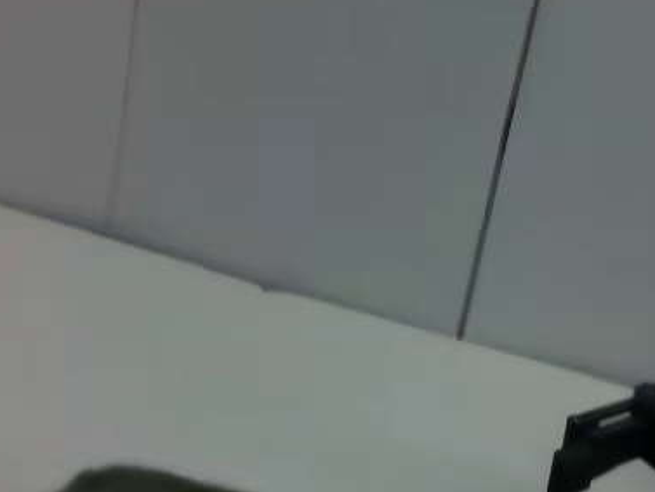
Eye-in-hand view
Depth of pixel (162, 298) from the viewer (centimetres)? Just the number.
86.7
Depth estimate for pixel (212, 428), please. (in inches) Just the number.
24.1
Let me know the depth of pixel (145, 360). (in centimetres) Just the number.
70.9
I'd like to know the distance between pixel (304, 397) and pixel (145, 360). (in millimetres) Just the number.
112
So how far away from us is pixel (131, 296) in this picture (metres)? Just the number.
0.856
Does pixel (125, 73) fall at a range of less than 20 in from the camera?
no
